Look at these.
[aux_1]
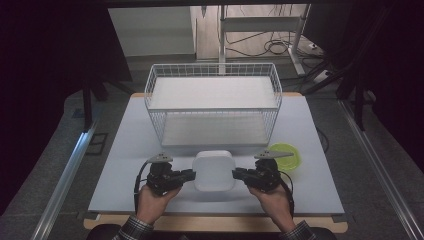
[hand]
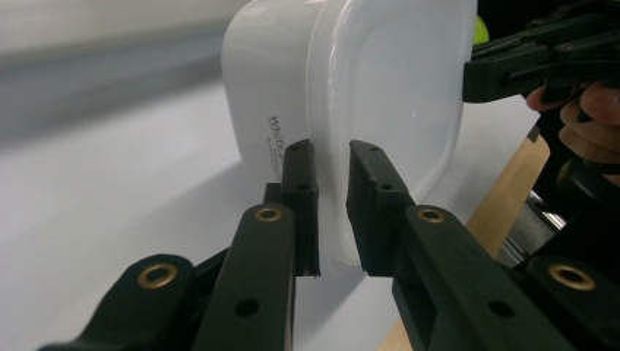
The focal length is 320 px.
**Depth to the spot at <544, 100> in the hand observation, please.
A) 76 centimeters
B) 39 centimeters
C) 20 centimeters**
C)

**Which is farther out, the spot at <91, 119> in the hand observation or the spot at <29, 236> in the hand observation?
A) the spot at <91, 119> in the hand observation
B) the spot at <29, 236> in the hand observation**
A)

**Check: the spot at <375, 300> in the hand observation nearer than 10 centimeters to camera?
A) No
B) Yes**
A)

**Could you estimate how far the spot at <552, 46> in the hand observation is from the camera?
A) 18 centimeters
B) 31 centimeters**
A)

